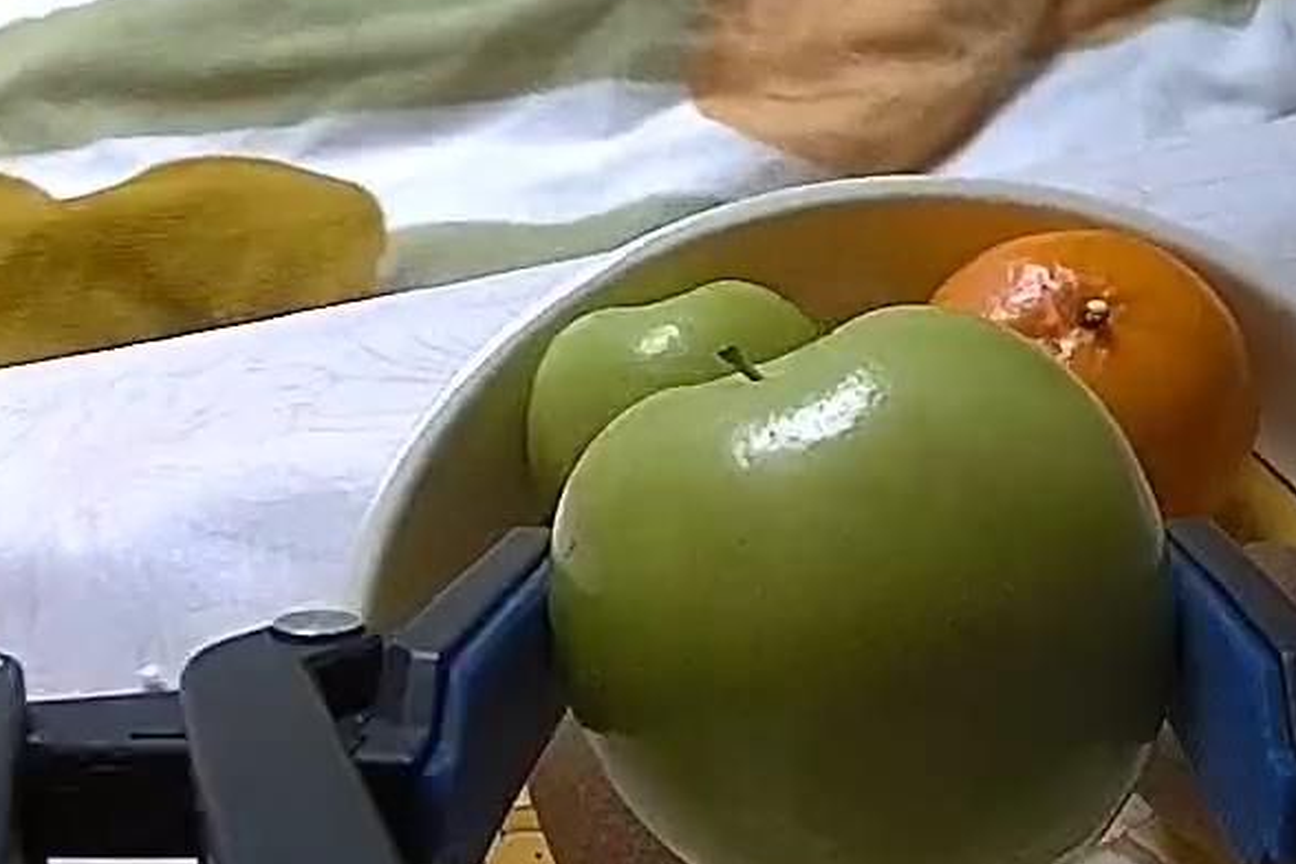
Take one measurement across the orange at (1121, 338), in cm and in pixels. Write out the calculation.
Physical size ≈ 5.5 cm
Endpoints: (1015, 241), (1250, 457)
Size in the image = √((1250 - 1015)² + (457 - 241)²) = 319 px
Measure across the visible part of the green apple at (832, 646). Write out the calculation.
Physical size ≈ 4.8 cm
Endpoints: (594, 739), (1157, 520)
Size in the image = √((1157 - 594)² + (739 - 520)²) = 604 px
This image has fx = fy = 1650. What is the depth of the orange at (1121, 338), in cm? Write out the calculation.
Distance = focal length · physical size / size in the image = 1650 · 5.5 / 319 = 28.4 cm
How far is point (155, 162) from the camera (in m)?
0.577
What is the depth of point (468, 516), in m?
0.269
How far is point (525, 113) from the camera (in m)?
0.598
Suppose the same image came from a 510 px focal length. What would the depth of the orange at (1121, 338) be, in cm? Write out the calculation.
Distance = focal length · physical size / size in the image = 510 · 5.5 / 319 = 8.8 cm
